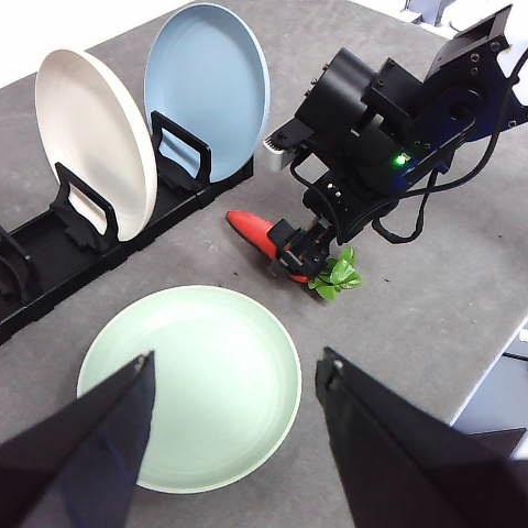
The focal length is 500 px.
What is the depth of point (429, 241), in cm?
58.5
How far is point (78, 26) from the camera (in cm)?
84.1
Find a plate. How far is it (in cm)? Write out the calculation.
Pixel: (226, 360)
Endpoints: (140, 301), (253, 468)
Size in the image = √((253 − 140)² + (468 − 301)²) = 202 px
Real size ≈ 19.2 cm
Depth = focal length × real size ÷ size in the image = 500 × 19.2 ÷ 202 = 47.5 cm
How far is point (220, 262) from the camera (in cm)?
56.9
